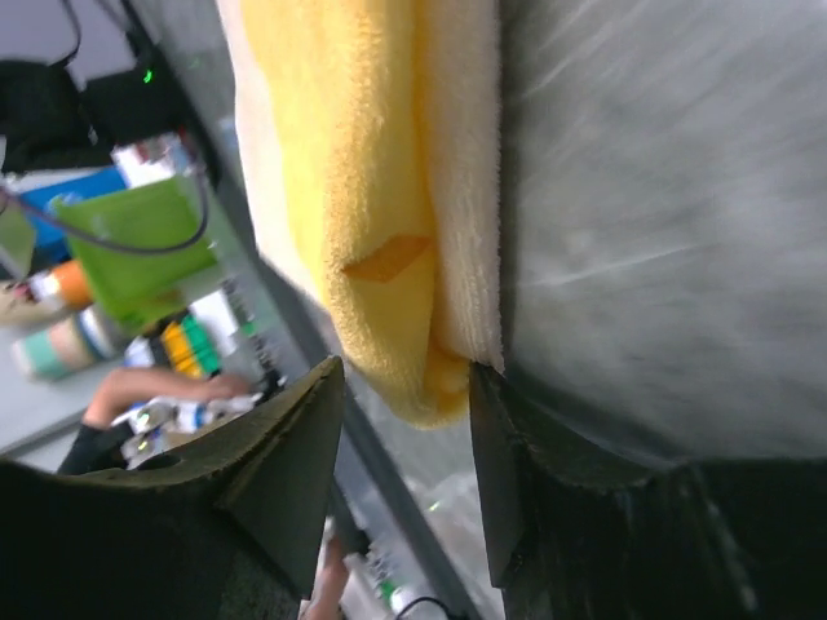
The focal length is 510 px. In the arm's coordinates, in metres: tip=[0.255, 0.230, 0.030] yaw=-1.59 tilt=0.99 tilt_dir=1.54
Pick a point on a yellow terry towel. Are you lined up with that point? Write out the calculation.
Yellow terry towel: at (366, 97)
Going straight down, the gripper lands at: (405, 370)
Offset right in the image ≈ -0.012 m
Offset up in the image ≈ 0.078 m
Image right, in the arm's axes = (cos(yaw), sin(yaw)) = (cos(-1.59), sin(-1.59)) = (-0.019, -1.000)
Image up, in the arm's axes = (-sin(yaw), cos(yaw)) = (1.000, -0.019)
Move = offset right · image right + offset up · image up = -0.012 · (-0.019, -1.000) + 0.078 · (1.000, -0.019) = (0.078, 0.011) m
Target = tip + move = (0.255, 0.230) + (0.078, 0.011) = (0.333, 0.241) m
Distance to move = √(0.078² + 0.011²) = 0.079 m
Lined up (within 0.02 m)? 0.079 ≥ 0.02, so no
